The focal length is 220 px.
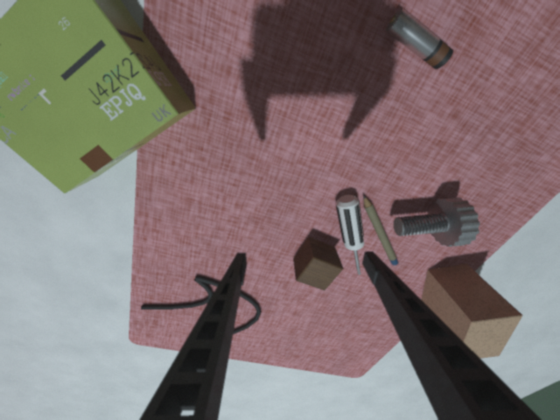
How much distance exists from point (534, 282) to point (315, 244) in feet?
1.06

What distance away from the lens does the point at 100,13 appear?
0.12m

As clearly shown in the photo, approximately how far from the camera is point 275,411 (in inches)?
19.17

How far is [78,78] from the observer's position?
0.14 metres

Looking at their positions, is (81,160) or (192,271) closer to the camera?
(81,160)

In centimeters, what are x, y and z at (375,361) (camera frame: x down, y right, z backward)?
(27.3, 17.2, -39.4)

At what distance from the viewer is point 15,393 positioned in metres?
0.41

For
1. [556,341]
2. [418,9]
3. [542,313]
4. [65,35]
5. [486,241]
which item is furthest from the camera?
[556,341]

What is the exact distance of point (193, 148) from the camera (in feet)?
0.65

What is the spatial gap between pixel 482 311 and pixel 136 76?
0.36 metres

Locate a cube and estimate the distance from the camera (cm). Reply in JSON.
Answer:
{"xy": [317, 264], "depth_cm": 22.3}

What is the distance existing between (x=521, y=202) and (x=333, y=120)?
232 millimetres

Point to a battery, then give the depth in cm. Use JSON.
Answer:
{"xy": [419, 39], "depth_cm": 15.3}

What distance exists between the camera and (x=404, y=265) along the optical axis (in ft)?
0.92

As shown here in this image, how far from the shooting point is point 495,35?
165 mm

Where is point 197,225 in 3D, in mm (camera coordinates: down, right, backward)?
(17, -91, -240)

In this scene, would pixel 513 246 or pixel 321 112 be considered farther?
pixel 513 246

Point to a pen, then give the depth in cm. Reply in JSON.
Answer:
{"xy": [380, 231], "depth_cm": 24.0}

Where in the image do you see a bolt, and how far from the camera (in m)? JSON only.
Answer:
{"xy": [446, 221], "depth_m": 0.210}

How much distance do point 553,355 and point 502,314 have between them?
370 millimetres

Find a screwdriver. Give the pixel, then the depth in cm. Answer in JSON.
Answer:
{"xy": [351, 225], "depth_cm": 21.8}

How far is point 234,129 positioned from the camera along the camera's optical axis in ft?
0.63

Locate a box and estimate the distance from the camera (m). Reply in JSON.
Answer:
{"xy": [80, 87], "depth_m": 0.138}
